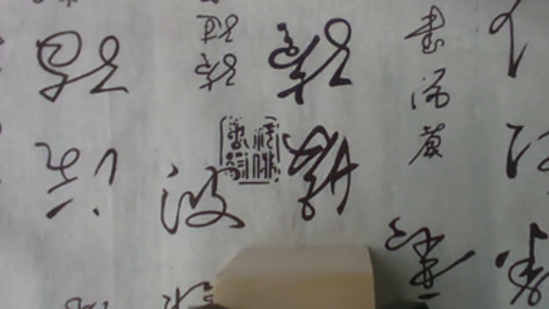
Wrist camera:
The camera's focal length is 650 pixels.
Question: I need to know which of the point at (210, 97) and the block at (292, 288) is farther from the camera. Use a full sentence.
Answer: Comparing the point at (210, 97) with the block at (292, 288), the object at greater depth is the point at (210, 97).

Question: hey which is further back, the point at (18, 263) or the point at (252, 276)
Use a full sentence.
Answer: Of the point at (18, 263) and the point at (252, 276), the one sitting further away is the point at (18, 263).

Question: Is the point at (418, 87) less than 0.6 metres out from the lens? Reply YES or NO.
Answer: YES

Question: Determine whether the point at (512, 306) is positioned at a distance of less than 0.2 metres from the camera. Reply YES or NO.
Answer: NO

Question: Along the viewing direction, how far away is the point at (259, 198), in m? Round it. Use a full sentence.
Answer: The depth at the point at (259, 198) is 0.30 metres.

